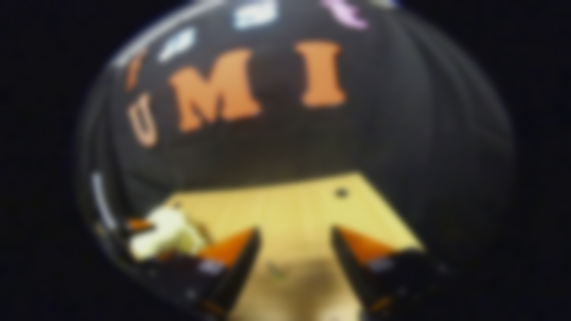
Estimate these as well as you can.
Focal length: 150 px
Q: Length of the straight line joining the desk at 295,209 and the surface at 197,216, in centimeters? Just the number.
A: 43.5
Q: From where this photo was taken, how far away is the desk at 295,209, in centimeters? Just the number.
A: 52.6
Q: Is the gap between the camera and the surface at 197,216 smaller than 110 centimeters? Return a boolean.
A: true
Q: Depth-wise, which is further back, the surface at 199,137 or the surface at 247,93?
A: surface at 199,137
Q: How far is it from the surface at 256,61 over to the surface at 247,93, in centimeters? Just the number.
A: 14.0
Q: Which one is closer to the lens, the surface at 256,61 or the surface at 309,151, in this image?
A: surface at 256,61
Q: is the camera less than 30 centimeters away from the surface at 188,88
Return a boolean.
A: false
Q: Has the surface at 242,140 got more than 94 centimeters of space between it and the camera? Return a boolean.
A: false
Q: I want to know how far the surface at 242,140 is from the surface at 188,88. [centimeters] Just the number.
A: 34.0
